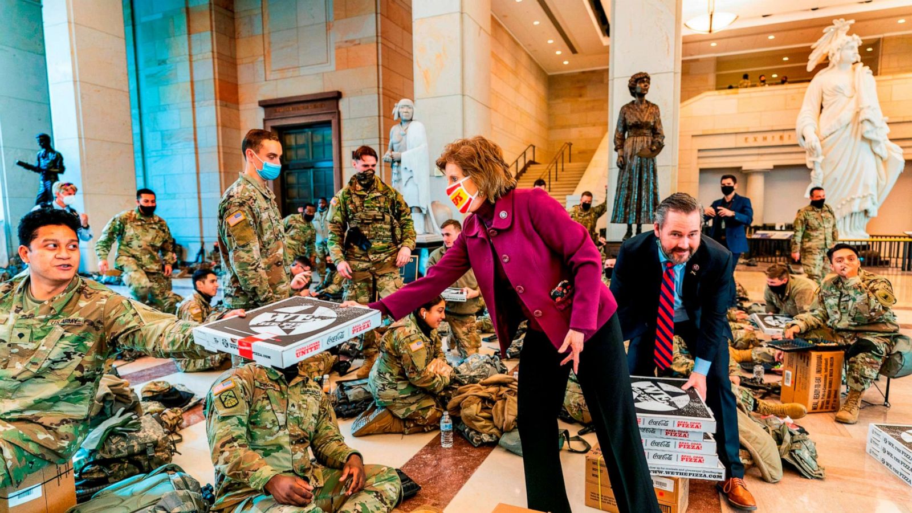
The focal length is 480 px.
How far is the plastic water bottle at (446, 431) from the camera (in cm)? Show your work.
Endpoints: (445, 410), (447, 448)
Physical size ≈ 22.8 cm
Size in pixels = √((447 − 445)² + (448 − 410)²) = 38 px
Depth = focal length × physical size / size in pixels = 480 × 22.8 / 38 = 288.0 cm
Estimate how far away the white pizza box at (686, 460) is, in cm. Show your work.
Endpoints: (646, 457), (719, 461)
Physical size ≈ 30.8 cm
Size in pixels = √((719 − 646)² + (461 − 457)²) = 73 px
Depth = focal length × physical size / size in pixels = 480 × 30.8 / 73 = 202.5 cm
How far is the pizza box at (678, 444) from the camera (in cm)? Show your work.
Endpoints: (642, 440), (716, 447)
Physical size ≈ 31.1 cm
Size in pixels = √((716 − 642)² + (447 − 440)²) = 74 px
Depth = focal length × physical size / size in pixels = 480 × 31.1 / 74 = 201.7 cm
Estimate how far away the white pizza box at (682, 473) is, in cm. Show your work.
Endpoints: (650, 472), (724, 473)
Physical size ≈ 31.6 cm
Size in pixels = √((724 − 650)² + (473 − 472)²) = 74 px
Depth = focal length × physical size / size in pixels = 480 × 31.6 / 74 = 205.0 cm
